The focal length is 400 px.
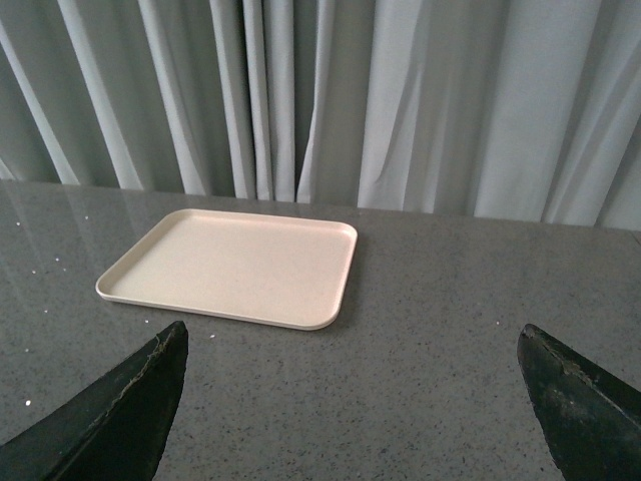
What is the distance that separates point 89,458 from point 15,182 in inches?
37.74

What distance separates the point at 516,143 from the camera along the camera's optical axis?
559mm

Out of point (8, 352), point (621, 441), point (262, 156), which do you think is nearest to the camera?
point (621, 441)

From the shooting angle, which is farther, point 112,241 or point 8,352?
point 112,241

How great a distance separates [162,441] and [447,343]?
37.5cm

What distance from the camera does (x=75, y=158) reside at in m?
0.761

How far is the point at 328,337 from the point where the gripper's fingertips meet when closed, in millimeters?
336

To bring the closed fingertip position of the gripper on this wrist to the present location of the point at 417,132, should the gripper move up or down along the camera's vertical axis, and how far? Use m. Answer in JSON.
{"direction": "up", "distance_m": 0.183}

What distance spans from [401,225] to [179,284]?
340mm

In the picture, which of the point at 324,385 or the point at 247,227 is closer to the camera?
the point at 324,385

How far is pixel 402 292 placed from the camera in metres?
0.490

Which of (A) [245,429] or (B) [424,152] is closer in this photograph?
(A) [245,429]

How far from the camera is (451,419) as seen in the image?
34.3 cm

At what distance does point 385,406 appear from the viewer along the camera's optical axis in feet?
1.166

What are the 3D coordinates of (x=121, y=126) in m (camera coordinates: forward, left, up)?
(0.682, 0.343, 0.204)

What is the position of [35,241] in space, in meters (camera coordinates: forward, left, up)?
(0.605, 0.437, 0.006)

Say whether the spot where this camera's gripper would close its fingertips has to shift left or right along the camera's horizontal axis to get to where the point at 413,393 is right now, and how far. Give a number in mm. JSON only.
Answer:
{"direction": "right", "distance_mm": 77}

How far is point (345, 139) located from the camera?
63.4 centimetres

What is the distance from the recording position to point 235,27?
0.564 metres

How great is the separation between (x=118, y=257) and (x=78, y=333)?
0.152 metres

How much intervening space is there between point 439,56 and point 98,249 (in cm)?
54.6

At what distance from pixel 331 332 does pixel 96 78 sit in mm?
559

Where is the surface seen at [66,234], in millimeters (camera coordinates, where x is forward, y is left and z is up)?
(619, 398, 16)

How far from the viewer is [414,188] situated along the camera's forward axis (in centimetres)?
63.6

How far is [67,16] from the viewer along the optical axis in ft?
1.942

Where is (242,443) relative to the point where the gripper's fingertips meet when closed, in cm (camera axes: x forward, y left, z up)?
(22.7, 7.2, -14.1)

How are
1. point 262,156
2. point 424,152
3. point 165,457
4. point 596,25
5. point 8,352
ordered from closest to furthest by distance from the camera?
point 165,457, point 8,352, point 596,25, point 424,152, point 262,156
